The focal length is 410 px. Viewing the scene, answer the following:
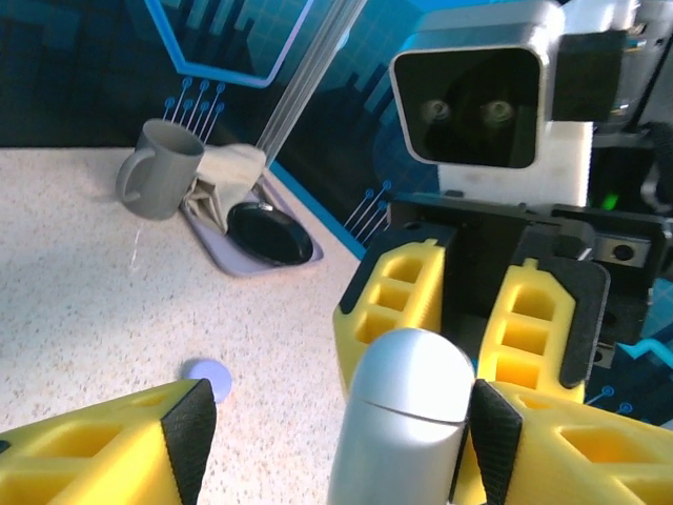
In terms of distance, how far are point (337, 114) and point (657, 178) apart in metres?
0.72

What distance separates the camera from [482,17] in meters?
0.11

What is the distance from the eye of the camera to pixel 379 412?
72mm

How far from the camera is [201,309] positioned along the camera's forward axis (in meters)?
0.51

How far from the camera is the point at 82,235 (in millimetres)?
485

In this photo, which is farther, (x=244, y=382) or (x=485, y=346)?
(x=244, y=382)

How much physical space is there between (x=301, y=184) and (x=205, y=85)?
0.999ft

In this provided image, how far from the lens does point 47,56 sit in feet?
1.58

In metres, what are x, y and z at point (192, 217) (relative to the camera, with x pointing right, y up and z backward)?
(-0.214, 0.052, -0.609)

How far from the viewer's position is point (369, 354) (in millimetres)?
82

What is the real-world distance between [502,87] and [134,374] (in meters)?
0.41

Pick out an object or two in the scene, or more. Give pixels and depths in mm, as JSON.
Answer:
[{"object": "mug", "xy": [163, 169], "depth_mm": 519}]

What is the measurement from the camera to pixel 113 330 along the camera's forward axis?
421 millimetres

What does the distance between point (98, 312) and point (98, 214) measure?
0.16 metres

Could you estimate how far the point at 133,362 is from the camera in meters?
0.41

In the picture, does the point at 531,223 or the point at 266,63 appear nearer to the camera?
the point at 531,223

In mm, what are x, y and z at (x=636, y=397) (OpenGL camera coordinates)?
(500, -242, -674)

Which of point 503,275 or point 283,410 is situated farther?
point 283,410
